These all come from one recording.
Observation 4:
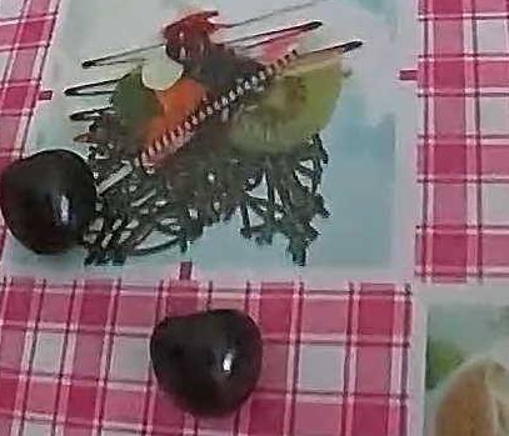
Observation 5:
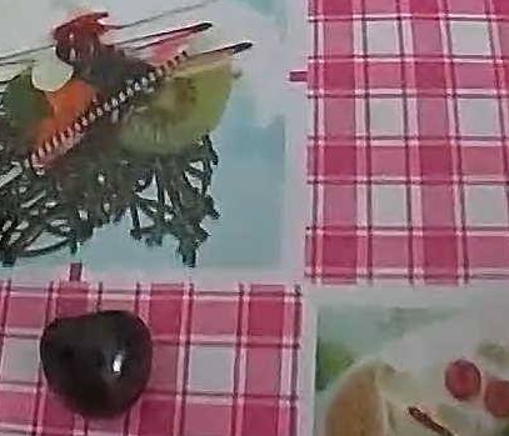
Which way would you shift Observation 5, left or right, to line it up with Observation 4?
right
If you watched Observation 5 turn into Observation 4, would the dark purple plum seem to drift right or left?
right
